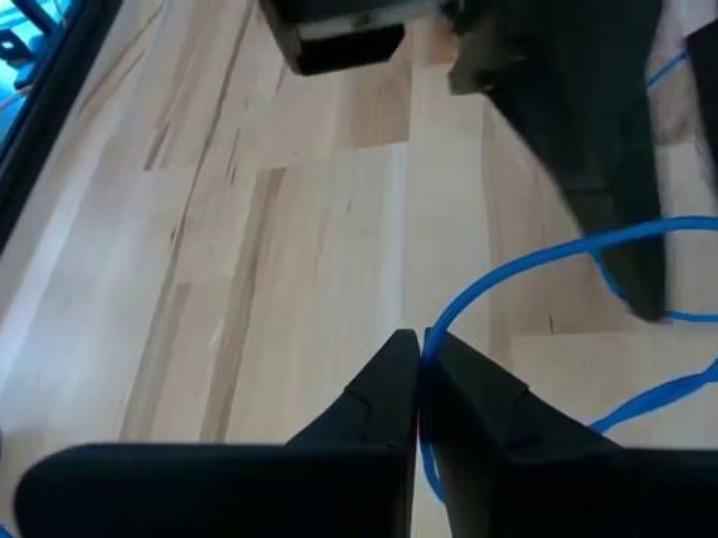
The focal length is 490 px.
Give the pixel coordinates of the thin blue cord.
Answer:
(584, 247)

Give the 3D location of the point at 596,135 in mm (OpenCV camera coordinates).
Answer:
(51, -29, 103)

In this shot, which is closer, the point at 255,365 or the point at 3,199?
the point at 255,365

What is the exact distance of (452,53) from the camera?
0.270 meters

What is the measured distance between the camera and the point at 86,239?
0.973ft

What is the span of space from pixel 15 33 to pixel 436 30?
297.2cm

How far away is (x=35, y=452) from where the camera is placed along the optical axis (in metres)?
0.232

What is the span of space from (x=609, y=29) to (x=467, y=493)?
88mm

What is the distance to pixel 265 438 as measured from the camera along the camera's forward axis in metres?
0.199

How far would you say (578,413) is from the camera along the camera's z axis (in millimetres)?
166

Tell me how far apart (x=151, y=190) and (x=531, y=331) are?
0.236m

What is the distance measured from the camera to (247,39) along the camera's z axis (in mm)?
343

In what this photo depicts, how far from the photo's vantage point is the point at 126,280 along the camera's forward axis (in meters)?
0.269

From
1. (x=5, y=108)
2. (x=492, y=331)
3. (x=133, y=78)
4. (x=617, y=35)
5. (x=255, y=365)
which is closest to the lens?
(x=617, y=35)

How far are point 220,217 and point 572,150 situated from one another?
0.198m

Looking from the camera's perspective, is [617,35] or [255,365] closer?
[617,35]

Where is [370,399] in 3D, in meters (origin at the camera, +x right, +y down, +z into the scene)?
(0.002, 0.019, 0.071)

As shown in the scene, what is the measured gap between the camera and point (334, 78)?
0.293m
